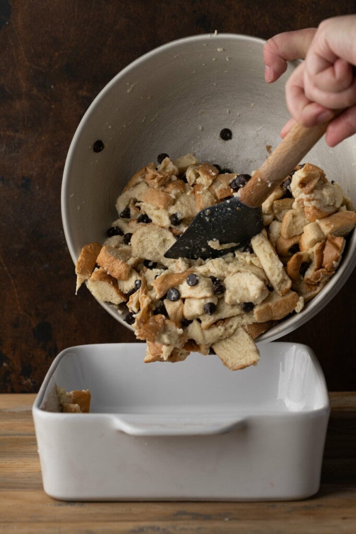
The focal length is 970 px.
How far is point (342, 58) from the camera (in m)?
0.65
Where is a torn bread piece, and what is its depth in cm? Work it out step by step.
Position in the image: (271, 263)
Opposite edges: (257, 235), (285, 292)
Apparent size = √((285 - 257)² + (292 - 235)²) = 64 px
True size ≈ 5.2 cm
Depth = focal length × true size / apparent size = 970 × 5.2 / 64 = 78.8 cm
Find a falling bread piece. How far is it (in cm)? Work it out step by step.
Position in the image: (86, 263)
Opposite edges: (75, 293), (94, 243)
Apparent size = √((94 - 75)² + (293 - 243)²) = 53 px
True size ≈ 4.5 cm
Depth = focal length × true size / apparent size = 970 × 4.5 / 53 = 82.4 cm
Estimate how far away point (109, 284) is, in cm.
81.0
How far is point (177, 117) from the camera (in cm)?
87.1
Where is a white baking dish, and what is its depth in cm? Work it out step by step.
Position in the image: (184, 425)
Opposite edges: (37, 427), (327, 421)
Apparent size = √((327 - 37)² + (427 - 421)²) = 290 px
True size ≈ 22.4 cm
Depth = focal length × true size / apparent size = 970 × 22.4 / 290 = 74.9 cm
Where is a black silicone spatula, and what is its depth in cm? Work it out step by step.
Position in the image: (247, 201)
Opposite edges: (188, 257), (329, 121)
Apparent size = √((329 - 188)² + (257 - 121)²) = 196 px
True size ≈ 15.9 cm
Depth = focal length × true size / apparent size = 970 × 15.9 / 196 = 78.7 cm
